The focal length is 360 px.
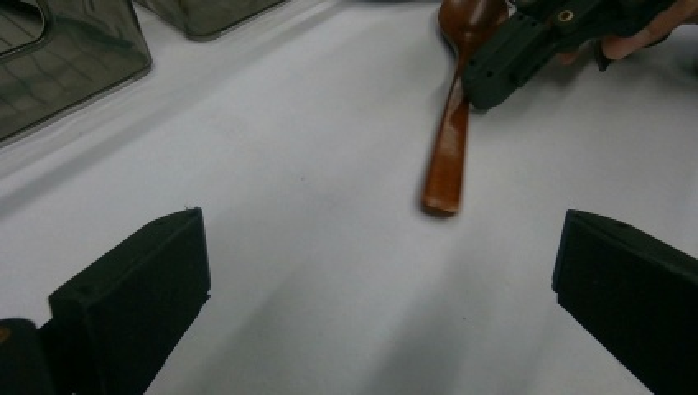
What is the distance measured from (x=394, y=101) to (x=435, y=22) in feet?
0.287

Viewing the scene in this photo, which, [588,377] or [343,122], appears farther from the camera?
[343,122]

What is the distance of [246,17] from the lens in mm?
204

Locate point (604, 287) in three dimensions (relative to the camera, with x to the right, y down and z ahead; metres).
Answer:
(0.051, 0.018, 0.071)

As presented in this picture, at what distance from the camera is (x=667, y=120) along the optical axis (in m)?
0.204

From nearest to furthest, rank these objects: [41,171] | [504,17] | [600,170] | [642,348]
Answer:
[642,348], [41,171], [600,170], [504,17]

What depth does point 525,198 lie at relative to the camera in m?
0.160

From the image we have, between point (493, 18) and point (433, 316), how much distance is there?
0.566 ft

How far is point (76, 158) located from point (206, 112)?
0.180ft

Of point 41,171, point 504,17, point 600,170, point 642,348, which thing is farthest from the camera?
point 504,17

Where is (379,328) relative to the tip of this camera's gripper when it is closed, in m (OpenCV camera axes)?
(0.001, 0.037, 0.007)

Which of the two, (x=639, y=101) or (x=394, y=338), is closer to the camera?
(x=394, y=338)

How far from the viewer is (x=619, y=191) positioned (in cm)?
16.9

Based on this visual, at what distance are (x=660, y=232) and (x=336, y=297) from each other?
0.148 meters

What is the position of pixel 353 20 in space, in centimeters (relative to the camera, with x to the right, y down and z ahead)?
(0.2, -11.0, 22.2)

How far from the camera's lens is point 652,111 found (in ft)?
0.682

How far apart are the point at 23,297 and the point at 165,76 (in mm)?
112

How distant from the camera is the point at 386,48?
21.0cm

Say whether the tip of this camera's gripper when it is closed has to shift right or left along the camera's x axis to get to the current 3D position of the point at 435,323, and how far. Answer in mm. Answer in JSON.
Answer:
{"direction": "right", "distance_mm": 20}

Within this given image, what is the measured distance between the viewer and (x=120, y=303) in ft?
0.180

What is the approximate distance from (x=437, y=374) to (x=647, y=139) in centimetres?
17.9

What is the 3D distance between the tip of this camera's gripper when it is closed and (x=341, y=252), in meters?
0.028

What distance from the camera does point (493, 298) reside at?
0.131 m

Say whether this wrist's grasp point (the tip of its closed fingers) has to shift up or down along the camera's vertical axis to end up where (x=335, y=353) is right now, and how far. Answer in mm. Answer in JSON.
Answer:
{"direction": "down", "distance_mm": 43}

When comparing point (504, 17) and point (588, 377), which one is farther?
point (504, 17)

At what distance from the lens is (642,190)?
171 mm

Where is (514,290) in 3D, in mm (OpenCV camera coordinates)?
(62, 35, 134)
